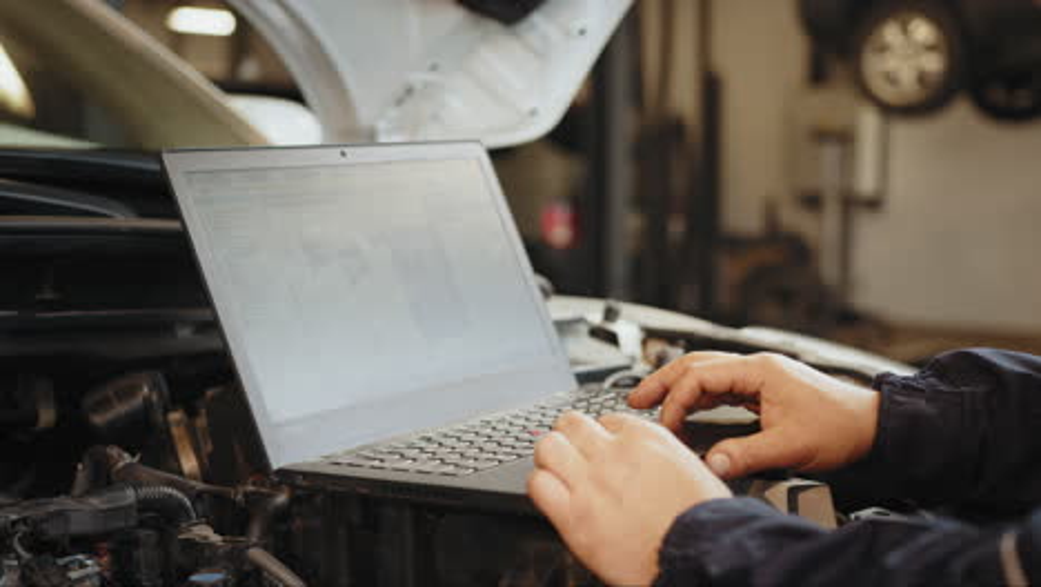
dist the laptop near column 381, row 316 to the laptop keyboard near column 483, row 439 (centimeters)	12.0
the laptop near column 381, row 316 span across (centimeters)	31.6
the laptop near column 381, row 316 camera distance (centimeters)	113.0
